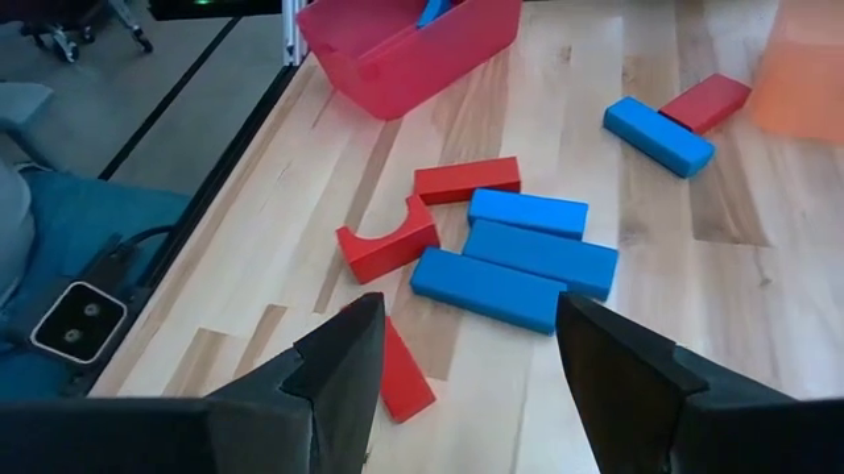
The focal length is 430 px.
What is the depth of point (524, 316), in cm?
24.0
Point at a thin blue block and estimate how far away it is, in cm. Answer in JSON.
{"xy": [575, 262], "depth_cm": 25.2}
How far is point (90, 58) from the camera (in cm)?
241.3
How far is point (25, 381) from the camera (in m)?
0.569
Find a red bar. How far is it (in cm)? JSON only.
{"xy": [446, 184], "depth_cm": 30.5}
